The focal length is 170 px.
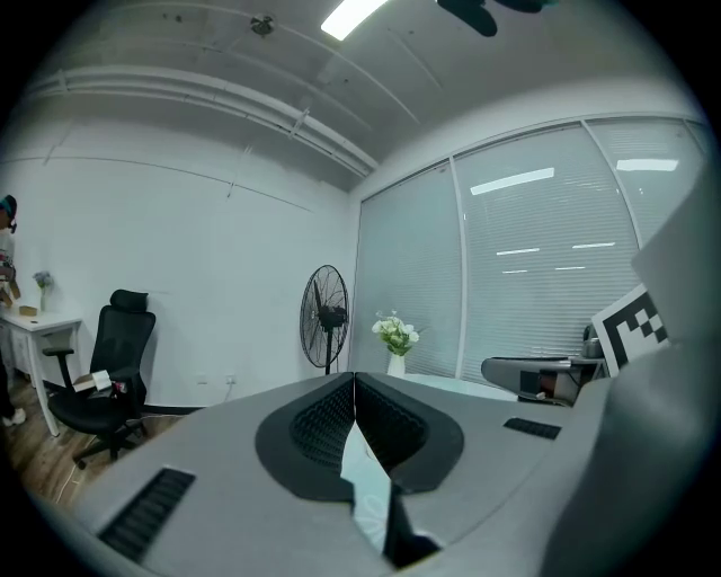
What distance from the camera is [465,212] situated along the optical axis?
101.9cm

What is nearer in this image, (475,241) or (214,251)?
(475,241)

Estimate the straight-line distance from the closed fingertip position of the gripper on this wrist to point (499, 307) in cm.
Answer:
107.1

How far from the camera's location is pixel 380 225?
5.416 feet

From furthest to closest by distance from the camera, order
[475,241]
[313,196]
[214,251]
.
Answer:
[313,196]
[214,251]
[475,241]

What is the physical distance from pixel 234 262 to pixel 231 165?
100.2cm

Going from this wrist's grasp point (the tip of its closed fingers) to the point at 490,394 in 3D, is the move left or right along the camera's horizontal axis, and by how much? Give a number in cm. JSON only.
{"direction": "right", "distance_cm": 65.3}

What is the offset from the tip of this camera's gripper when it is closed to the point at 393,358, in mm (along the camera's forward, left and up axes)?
(547, -134, -233)

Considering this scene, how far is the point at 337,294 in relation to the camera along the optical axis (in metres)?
1.51

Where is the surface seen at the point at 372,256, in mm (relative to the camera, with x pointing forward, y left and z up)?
(1681, -135, 327)

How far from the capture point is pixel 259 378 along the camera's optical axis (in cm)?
139.6

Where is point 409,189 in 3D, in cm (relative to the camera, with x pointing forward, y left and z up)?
(142.0, -47.1, 92.5)

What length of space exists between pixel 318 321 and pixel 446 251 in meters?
1.14

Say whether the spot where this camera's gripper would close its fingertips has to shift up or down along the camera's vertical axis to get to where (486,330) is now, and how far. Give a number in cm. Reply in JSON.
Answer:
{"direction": "down", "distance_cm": 19.4}

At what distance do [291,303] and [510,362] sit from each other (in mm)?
1724

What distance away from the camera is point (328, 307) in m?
1.30

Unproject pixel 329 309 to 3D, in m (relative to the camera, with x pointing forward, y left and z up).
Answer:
(1.278, 0.224, -0.156)

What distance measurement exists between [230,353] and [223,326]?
0.25 meters

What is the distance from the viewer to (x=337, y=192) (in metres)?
2.04

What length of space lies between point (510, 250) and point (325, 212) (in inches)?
72.82

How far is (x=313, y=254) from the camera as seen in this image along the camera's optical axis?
1.80 metres

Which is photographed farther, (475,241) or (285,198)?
(285,198)

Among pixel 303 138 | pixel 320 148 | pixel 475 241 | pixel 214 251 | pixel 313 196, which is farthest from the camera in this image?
pixel 313 196

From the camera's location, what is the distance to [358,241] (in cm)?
187.4

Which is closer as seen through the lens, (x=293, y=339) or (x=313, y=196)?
(x=293, y=339)

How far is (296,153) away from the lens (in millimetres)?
1676

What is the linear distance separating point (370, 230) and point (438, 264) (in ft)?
2.90
